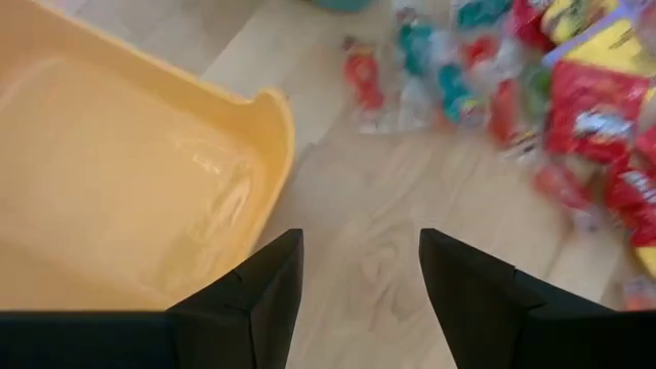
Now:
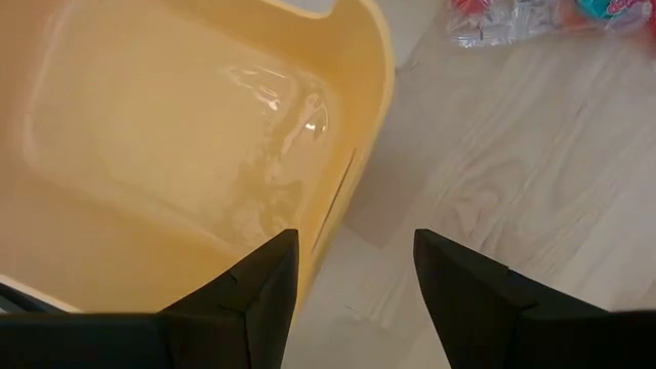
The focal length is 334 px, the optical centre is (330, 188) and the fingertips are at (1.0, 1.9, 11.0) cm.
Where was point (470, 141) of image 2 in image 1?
[372, 206]
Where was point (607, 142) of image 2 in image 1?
[473, 212]
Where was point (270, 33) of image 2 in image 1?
[210, 111]
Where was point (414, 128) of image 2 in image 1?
[327, 193]
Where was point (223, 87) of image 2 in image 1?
[167, 152]
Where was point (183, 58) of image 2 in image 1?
[133, 125]
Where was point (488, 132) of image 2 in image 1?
[385, 199]
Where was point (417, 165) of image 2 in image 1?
[331, 222]
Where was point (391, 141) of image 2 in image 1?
[308, 203]
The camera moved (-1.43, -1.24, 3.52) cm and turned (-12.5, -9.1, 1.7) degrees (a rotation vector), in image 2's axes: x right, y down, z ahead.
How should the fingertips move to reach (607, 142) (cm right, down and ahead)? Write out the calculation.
Match in image 1: (473, 212)
Lens distortion: small
Without the rotation = (473, 212) rotated by (12.5, 9.1, -1.7) degrees = (543, 132)
Parallax in x = 543 − 607 = -64 px
Pixels from centre = 543 − 330 = 213 px
Depth = (focal length × move right − pixels from centre × move ahead) / parallax = (334 × (-1.43) − 213 × 3.52) / (-64) = (-477.62 − 749.76) / (-64) = -1227.38 / (-64) = 19.2 cm
Right of the camera ≈ 16.2 cm
Down from the camera ≈ -2.6 cm
From the fingertips = (right, down, depth) − fingertips = (16.2, -2.6, 19.2) − (1.0, 1.9, 11.0) = (15.2, -4.5, 8.2) cm
Between the fingers? no
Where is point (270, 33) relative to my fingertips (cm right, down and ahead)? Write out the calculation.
Match in image 1: (210, 111)
Lens distortion: small
Without the rotation = (210, 111) rotated by (12.5, 9.1, -1.7) degrees = (257, 37)
Parallax in x = 257 − 270 = -13 px
Pixels from centre = 257 − 330 = -73 px
Depth = (focal length × move right − pixels from centre × move ahead) / parallax = (334 × (-1.43) − (-73) × 3.52) / (-13) = (-477.62 − (-256.96)) / (-13) = -220.66 / (-13) = 17.0 cm
Right of the camera = (x − centre x) × depth / focal length = (270 − 330) × 17.0 / 334 = -3.1 cm
Down from the camera = (y − centre y) × depth / focal length = (33 − 188) × 17.0 / 334 = -7.9 cm
From the fingertips = (right, down, depth) − fingertips = (-3.1, -7.9, 17.0) − (1.0, 1.9, 11.0) = (-4.1, -9.8, 6.0) cm
Between the fingers? no
